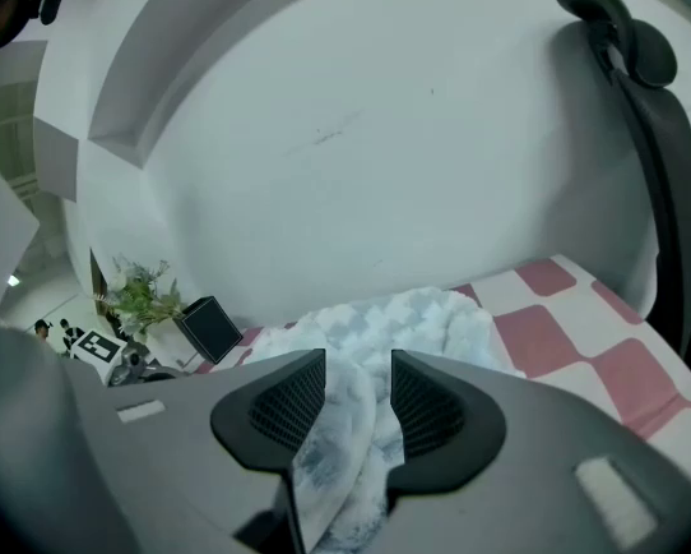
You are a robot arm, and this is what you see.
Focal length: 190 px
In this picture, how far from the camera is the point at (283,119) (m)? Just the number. 0.253
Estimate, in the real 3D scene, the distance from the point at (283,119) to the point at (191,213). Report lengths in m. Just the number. 0.337
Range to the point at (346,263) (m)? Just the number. 0.351
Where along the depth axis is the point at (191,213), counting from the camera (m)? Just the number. 0.399
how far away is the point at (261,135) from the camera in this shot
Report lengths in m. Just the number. 0.274
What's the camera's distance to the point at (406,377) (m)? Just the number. 0.096
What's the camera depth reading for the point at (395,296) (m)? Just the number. 0.254
